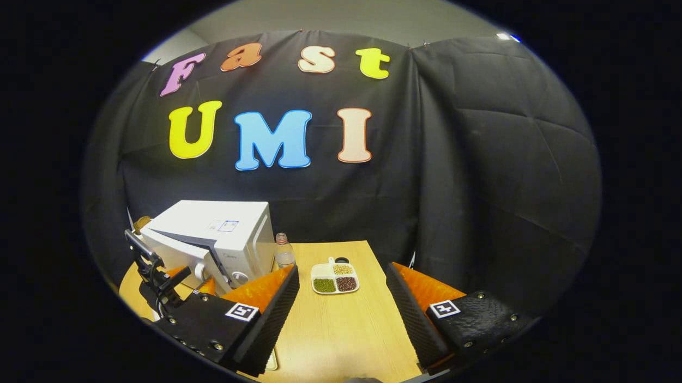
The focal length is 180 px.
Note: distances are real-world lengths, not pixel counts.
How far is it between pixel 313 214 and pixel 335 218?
0.348ft

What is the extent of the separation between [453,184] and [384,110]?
0.515 meters

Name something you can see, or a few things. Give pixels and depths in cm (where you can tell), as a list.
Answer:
- microwave (225, 229): 37.7 cm
- small bottle (284, 251): 44.2 cm
- small pale plate (273, 361)

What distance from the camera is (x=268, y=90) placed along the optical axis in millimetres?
624

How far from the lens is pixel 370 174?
2.726 feet

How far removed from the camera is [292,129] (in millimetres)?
705

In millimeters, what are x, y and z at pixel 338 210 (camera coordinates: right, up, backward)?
(-13, -101, -837)

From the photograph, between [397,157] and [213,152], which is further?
[397,157]

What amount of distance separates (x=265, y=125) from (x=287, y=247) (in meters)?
0.585

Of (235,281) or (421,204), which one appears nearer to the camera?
(235,281)

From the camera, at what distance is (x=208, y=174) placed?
647mm

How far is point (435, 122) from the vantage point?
0.679 meters

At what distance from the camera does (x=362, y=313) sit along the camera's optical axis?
1.232 ft

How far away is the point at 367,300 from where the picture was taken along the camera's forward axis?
426 millimetres

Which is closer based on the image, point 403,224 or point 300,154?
point 300,154

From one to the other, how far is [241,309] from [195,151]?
882mm

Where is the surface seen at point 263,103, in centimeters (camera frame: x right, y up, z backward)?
(-35.0, 45.1, -63.8)

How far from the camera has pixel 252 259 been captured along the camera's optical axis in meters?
0.363
